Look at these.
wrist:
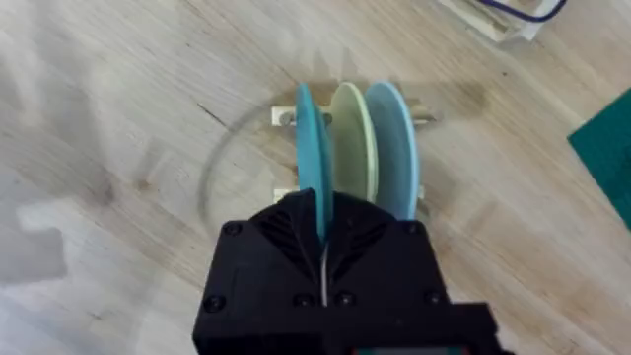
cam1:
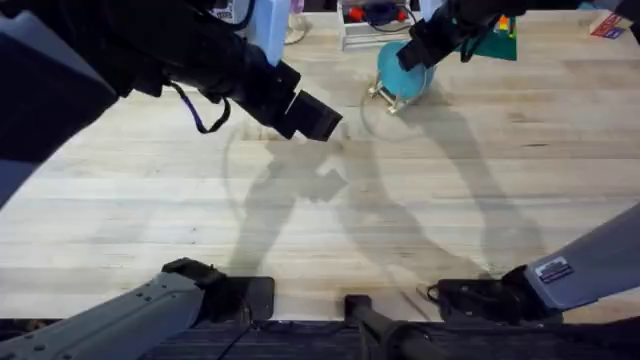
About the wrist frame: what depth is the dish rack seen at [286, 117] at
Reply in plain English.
Judging by eye, the dish rack seen at [286, 117] is 28.4 centimeters from the camera.
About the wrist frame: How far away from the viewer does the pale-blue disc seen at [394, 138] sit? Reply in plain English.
The pale-blue disc seen at [394, 138] appears at a camera distance of 22.1 centimeters.
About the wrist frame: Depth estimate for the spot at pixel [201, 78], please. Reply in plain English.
The distance between the lens and the spot at pixel [201, 78] is 29.4 centimeters.
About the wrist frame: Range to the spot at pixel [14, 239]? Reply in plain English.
The camera is separated from the spot at pixel [14, 239] by 30.8 centimeters.
